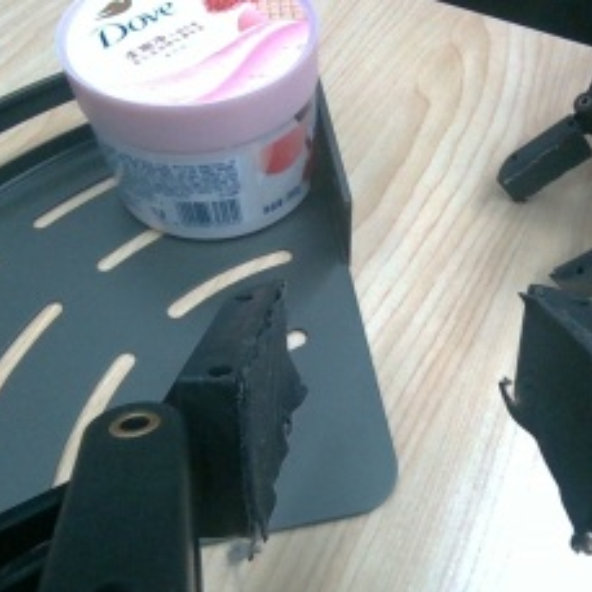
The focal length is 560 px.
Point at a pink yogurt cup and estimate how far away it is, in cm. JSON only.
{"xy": [192, 71], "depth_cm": 19.5}
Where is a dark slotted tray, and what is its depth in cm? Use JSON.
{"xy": [89, 316], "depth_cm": 22.0}
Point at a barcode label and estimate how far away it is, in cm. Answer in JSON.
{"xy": [202, 213], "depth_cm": 22.6}
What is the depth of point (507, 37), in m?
0.343
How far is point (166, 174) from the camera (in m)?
0.209
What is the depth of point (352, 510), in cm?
18.1
